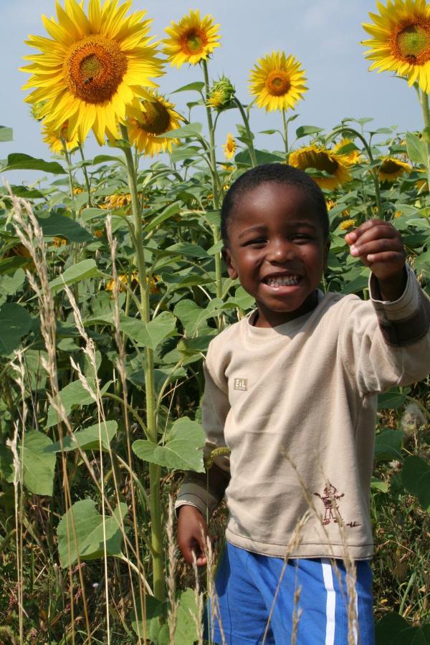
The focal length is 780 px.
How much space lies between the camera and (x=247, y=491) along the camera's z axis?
164 cm

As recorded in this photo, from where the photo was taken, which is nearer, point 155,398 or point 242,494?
point 242,494

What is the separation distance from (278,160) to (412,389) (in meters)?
1.13

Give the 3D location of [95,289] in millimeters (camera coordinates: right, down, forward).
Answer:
(-586, -160, 3812)

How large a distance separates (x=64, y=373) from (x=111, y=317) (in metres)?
1.07

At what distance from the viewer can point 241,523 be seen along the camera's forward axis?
1.66m

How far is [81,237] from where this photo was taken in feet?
6.97

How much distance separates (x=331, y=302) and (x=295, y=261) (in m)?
0.13

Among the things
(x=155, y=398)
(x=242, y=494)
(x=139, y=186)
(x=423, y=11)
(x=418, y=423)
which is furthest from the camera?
(x=139, y=186)

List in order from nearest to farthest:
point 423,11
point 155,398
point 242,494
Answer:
point 242,494
point 155,398
point 423,11

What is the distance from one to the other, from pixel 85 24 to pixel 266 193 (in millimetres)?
941

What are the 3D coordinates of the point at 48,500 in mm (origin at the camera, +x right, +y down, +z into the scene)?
(-543, 581, 2531)

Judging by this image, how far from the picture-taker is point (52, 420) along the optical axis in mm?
1846

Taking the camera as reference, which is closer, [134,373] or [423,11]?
[134,373]

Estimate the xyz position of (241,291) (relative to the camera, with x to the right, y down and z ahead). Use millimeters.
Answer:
(87, -100, 2502)

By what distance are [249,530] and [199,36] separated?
2.77 metres

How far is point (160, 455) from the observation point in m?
1.78

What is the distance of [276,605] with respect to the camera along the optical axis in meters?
1.60

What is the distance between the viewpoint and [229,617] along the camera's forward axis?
5.73 ft

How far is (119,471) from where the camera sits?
2605 millimetres

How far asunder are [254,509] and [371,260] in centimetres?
65

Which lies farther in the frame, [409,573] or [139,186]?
[139,186]

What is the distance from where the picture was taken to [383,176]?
4.38 metres
